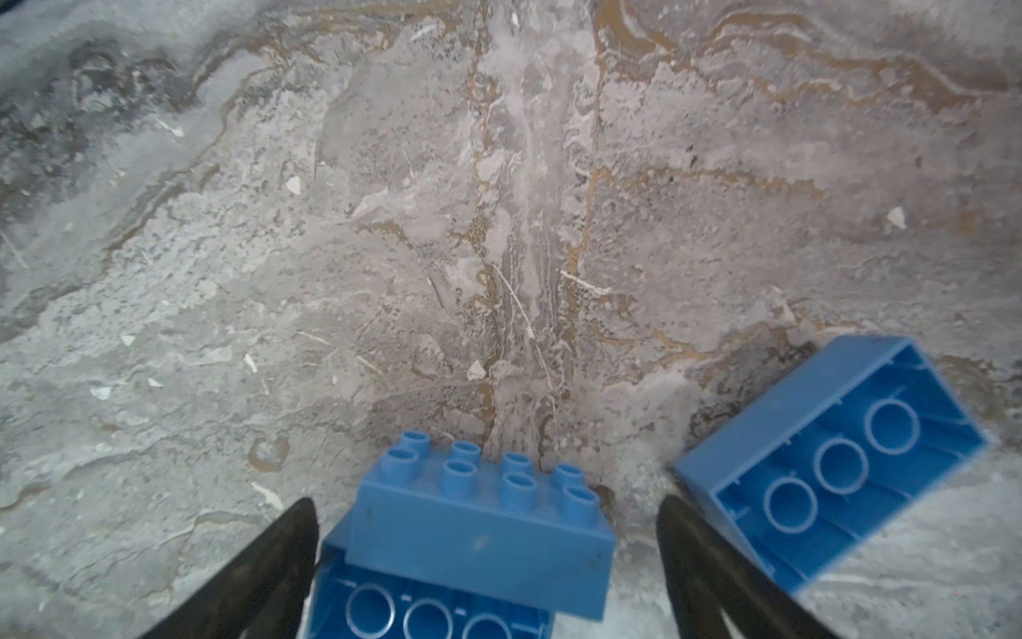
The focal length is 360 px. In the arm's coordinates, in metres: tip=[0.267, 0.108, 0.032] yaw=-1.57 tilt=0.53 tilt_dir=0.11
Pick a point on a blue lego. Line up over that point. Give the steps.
Blue lego: at (480, 525)
Where the gripper would land: (492, 518)
Offset right in the picture ~ -0.002 m
Offset up in the picture ~ 0.001 m
Picture right, in the arm's axes = (cos(yaw), sin(yaw)) = (cos(-1.57), sin(-1.57)) = (0.001, -1.000)
Picture up, in the arm's axes = (-sin(yaw), cos(yaw)) = (1.000, 0.001)
Move = offset right * picture right + offset up * picture up = -0.002 * (0.001, -1.000) + 0.001 * (1.000, 0.001) = (0.001, 0.002) m
New position = tip + move = (0.267, 0.108) + (0.001, 0.002) = (0.268, 0.110) m
Distance to move = sqrt(0.001**2 + 0.002**2) = 0.002 m
Lined up already (within 0.02 m)? 0.002 < 0.02, so yes
